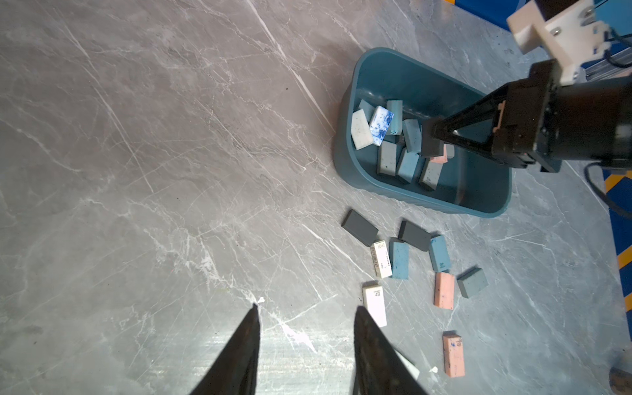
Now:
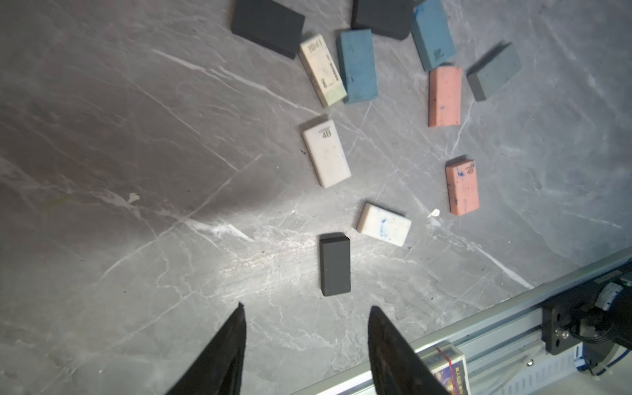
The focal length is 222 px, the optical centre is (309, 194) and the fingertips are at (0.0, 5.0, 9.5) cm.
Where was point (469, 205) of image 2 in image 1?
[458, 371]
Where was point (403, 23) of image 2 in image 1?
[425, 244]
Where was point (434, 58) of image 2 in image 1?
[439, 267]
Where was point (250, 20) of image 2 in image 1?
[352, 223]
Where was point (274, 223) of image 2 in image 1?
[332, 343]
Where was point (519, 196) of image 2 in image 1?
[492, 374]
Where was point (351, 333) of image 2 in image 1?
out of view
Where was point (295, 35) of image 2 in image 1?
[372, 237]
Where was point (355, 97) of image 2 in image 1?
[396, 277]
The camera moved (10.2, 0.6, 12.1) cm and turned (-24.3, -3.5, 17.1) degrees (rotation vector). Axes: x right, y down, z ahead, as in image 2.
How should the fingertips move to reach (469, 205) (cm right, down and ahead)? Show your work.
In image 1: (458, 371)
Lens distortion: small
With the camera's turn undone = (458, 371) rotated by (24.3, 3.5, -17.1) degrees = (479, 213)
Shift in x = 479 - 469 = 10 px
Pixels from centre = 479 - 309 = 170 px
Depth = (focal length * move right - pixels from centre * move ahead) / shift = (222 * 10.2 - 170 * 12.1) / 10 = (2264.4 - 2057) / 10 = 207.4 / 10 = 20.7 cm
Right of the camera ~ 15.1 cm
Down from the camera ~ 1.0 cm
From the fingertips = (right, down, depth) - fingertips = (15.1, 1.0, 20.7) - (0.0, 5.0, 9.5) = (15.1, -4.0, 11.2) cm
Between the fingers? no
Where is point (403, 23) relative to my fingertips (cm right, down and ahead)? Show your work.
In image 1: (425, 244)
Lens distortion: small, but non-square pixels can throw off triangulation
Depth by eye ~ 16.6 cm
Right of the camera ~ 7.1 cm
Down from the camera ~ -12.0 cm
From the fingertips = (right, down, depth) - fingertips = (7.1, -12.0, 16.6) - (0.0, 5.0, 9.5) = (7.1, -17.0, 7.1) cm
Between the fingers? no
